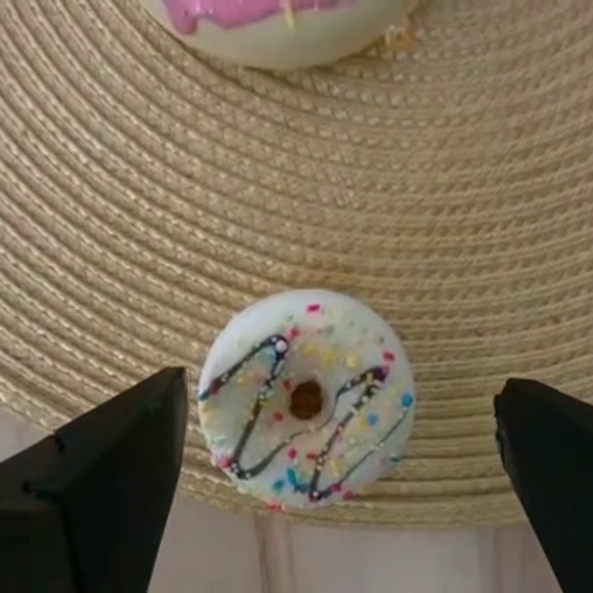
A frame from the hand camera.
Need the left-right offset of the small cream donut near x=307, y=396 wrt the fingertips. (in centimeters) -> left 0.8 centimetres
What is the depth gap between the gripper fingertips and the small cream donut near x=307, y=396, along the approach direction only? (in centimeters) -> 0.7 centimetres
